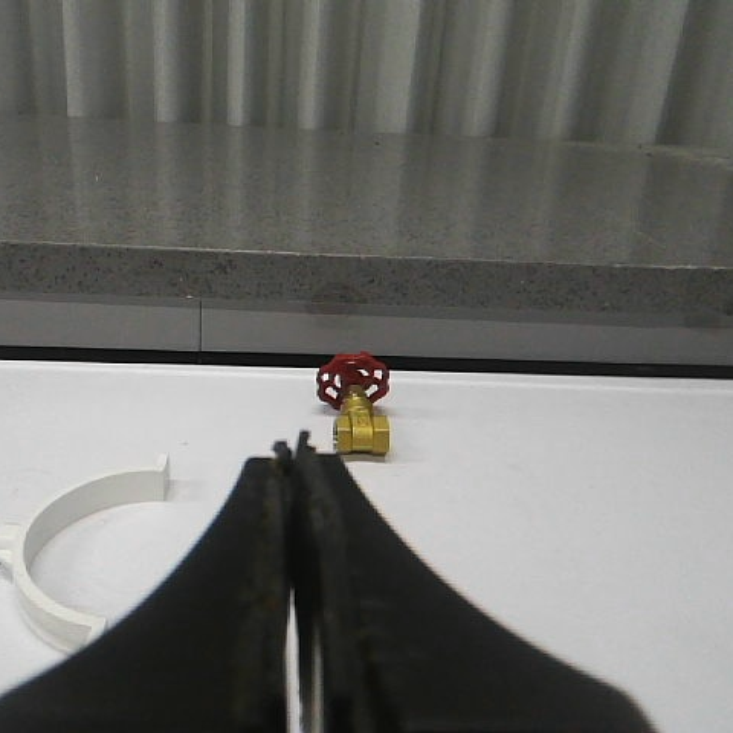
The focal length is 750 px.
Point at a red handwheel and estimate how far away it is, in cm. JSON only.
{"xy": [350, 370], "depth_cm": 52.2}
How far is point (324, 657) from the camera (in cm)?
7.8
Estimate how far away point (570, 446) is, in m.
0.516
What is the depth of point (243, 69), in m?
1.044
